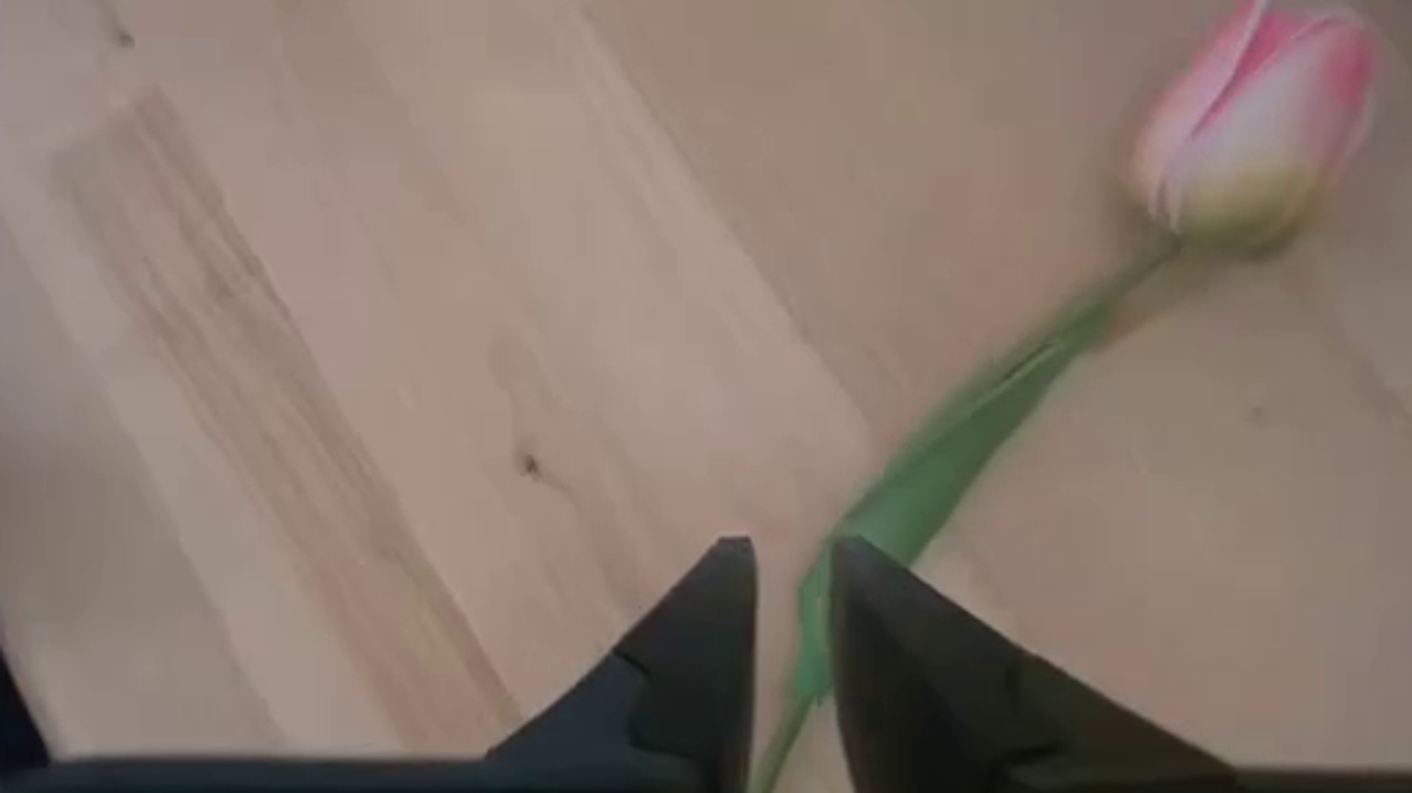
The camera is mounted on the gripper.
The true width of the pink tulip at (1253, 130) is 3.6 cm.
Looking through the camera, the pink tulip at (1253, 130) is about 17.0 cm away.
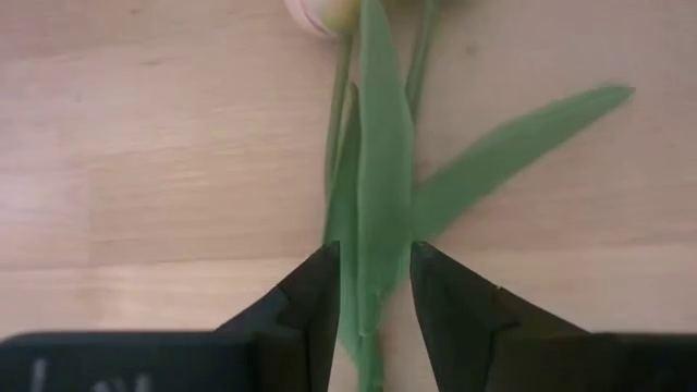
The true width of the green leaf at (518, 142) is 1.6 cm.
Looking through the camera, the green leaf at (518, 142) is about 11.7 cm away.
